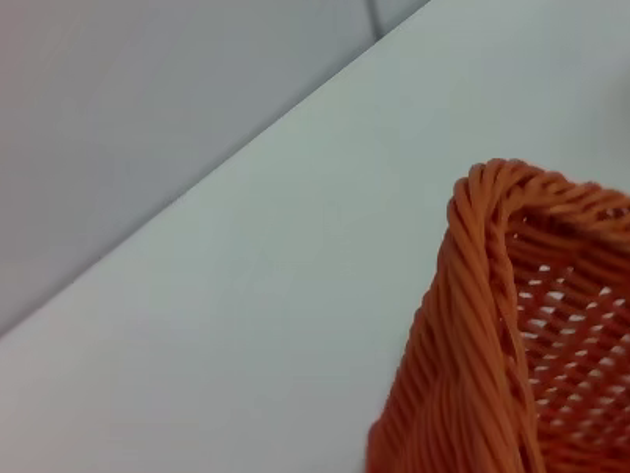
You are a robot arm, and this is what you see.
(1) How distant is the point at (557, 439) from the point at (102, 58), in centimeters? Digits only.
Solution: 24.5
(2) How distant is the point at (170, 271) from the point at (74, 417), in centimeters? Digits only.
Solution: 8.4
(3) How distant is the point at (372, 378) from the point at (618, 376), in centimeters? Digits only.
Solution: 11.3
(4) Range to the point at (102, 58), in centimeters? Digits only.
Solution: 41.6
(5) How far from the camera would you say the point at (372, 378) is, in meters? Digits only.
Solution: 0.419
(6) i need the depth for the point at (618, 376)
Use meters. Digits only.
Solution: 0.341
